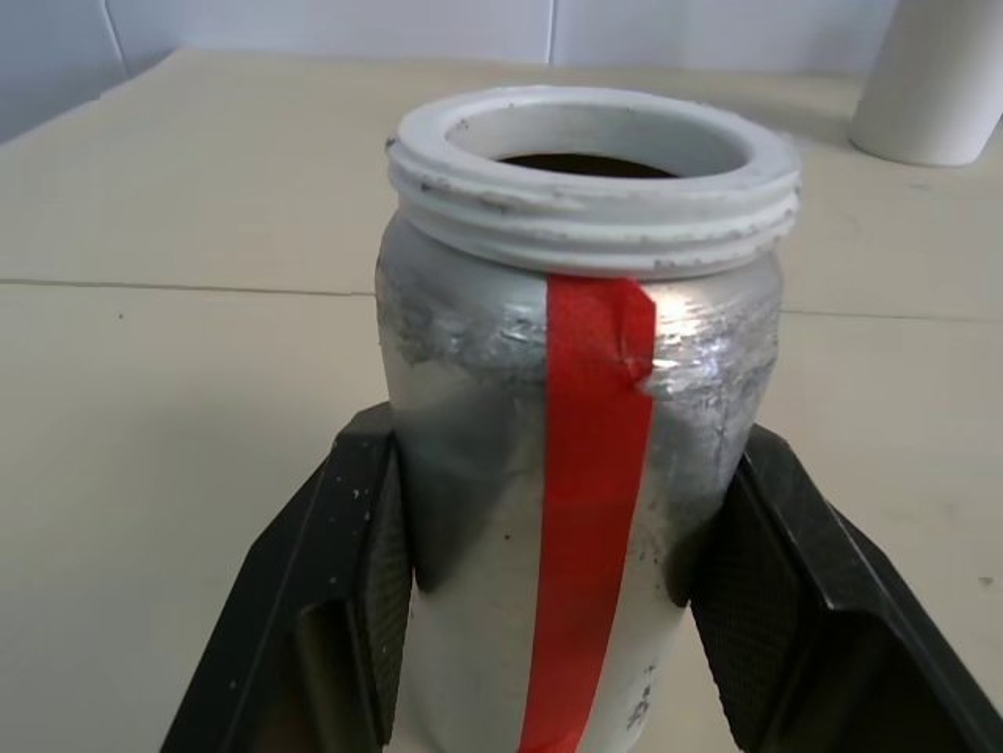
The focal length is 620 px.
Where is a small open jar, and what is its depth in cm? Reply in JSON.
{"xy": [583, 472], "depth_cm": 6.1}
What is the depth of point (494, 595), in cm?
7.2
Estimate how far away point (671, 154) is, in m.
0.074
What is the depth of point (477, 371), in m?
0.059
